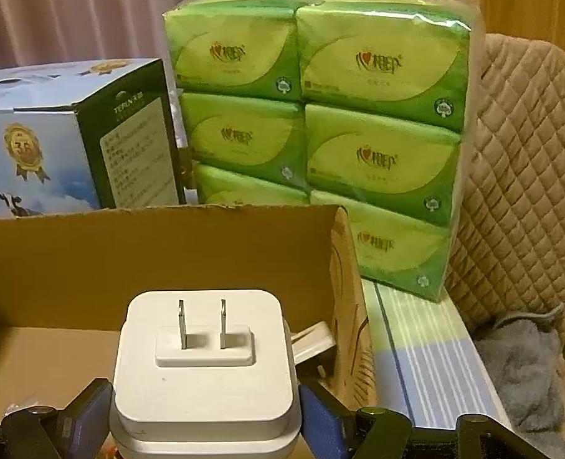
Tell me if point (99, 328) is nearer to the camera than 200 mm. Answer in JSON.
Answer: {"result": false}
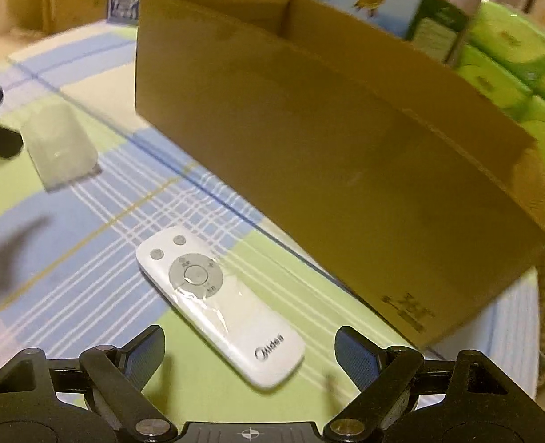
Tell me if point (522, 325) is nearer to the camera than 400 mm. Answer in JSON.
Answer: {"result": true}
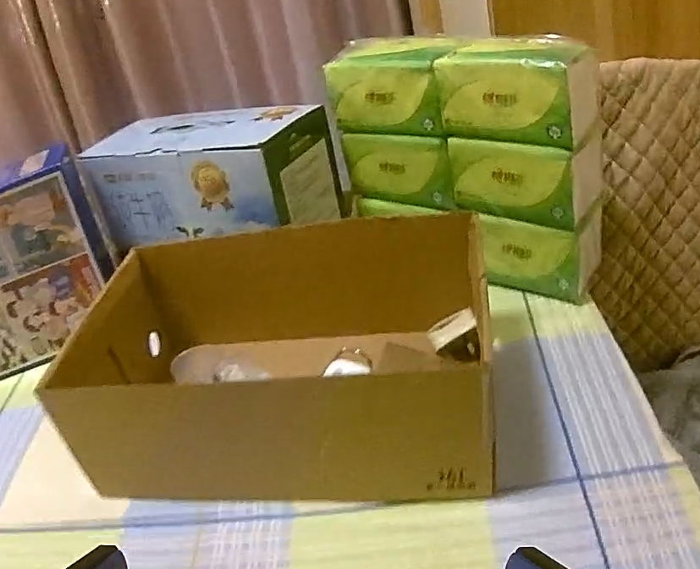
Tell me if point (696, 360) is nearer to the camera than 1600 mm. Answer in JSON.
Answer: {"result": true}
